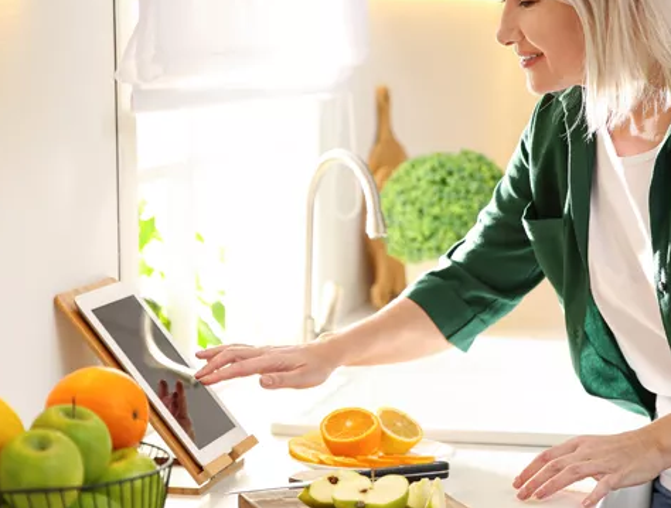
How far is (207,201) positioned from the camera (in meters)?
2.48

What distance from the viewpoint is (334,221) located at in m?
2.87

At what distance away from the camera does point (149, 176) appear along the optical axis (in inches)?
88.3

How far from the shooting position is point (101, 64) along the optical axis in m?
1.80

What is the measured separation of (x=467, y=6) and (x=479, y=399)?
1.46 m

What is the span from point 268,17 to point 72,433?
1.12 m

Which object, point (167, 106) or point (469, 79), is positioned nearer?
point (167, 106)

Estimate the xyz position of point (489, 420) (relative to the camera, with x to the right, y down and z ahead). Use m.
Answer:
(0.23, 0.25, 2.12)

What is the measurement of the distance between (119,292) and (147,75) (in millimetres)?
282

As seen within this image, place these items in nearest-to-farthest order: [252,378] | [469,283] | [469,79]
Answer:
[469,283], [252,378], [469,79]

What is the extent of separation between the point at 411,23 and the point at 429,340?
1486 mm

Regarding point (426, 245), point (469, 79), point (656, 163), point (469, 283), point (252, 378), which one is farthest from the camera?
point (469, 79)

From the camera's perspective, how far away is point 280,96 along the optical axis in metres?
2.30

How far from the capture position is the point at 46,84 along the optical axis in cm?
165

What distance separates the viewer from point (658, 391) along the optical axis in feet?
5.65

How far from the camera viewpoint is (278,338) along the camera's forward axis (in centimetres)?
269

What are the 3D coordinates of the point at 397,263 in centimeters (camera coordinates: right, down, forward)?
(13, 2, 306)

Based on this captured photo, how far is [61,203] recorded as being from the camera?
1.71 metres

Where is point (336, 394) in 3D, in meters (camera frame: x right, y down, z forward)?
(0.00, 0.23, 2.26)

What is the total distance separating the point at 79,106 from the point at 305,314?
0.70 metres

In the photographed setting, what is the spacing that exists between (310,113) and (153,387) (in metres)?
1.09

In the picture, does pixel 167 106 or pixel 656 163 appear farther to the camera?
pixel 167 106
